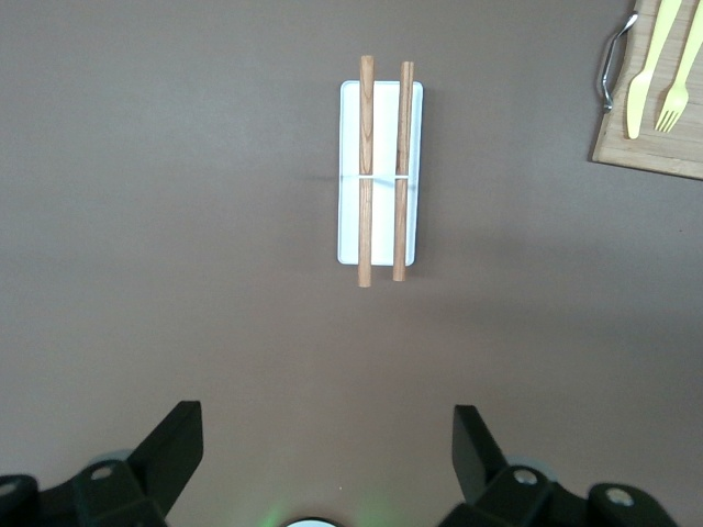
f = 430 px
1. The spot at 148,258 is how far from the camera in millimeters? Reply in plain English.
That's 611 mm.
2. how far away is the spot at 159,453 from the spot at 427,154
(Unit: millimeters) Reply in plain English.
That's roughly 516 mm.
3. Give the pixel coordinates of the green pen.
I can't tell, because I don't see any green pen.
